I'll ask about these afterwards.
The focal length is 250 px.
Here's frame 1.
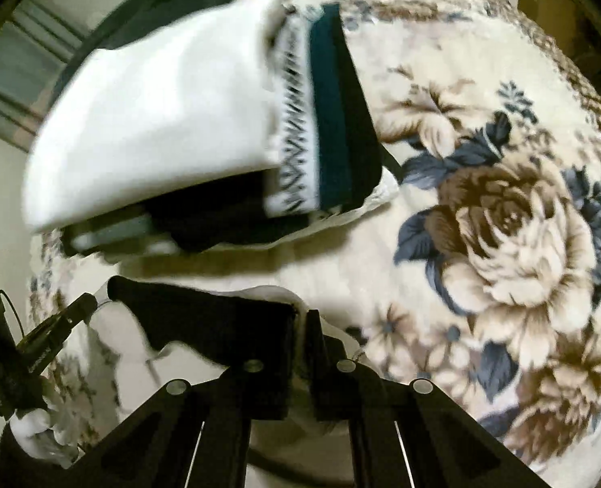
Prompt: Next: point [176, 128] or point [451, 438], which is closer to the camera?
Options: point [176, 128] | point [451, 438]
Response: point [451, 438]

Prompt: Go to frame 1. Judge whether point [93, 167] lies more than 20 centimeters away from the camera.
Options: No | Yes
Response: No

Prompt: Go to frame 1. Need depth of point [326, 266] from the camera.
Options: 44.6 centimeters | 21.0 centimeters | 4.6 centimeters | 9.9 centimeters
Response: 21.0 centimeters

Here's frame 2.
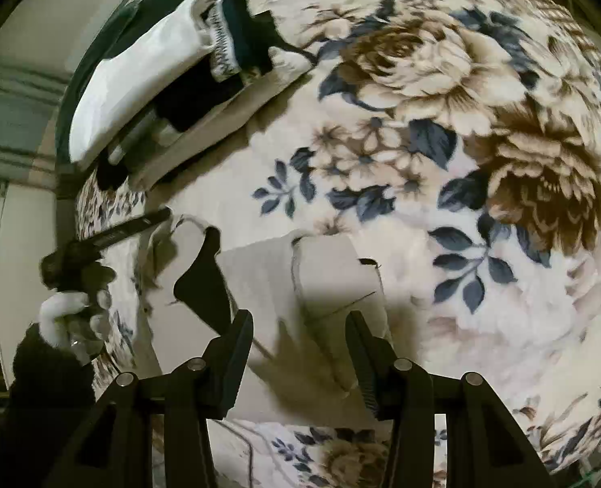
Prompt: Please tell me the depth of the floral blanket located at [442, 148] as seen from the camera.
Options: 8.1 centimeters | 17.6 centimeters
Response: 17.6 centimeters

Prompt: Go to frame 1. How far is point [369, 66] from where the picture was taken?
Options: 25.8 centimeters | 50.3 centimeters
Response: 25.8 centimeters

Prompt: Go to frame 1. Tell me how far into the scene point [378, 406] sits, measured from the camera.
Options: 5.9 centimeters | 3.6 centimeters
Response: 5.9 centimeters

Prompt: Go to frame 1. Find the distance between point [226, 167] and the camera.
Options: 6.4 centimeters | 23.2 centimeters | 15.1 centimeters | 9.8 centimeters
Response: 9.8 centimeters

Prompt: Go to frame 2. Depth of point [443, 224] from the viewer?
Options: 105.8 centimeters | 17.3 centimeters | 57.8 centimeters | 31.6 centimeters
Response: 17.3 centimeters

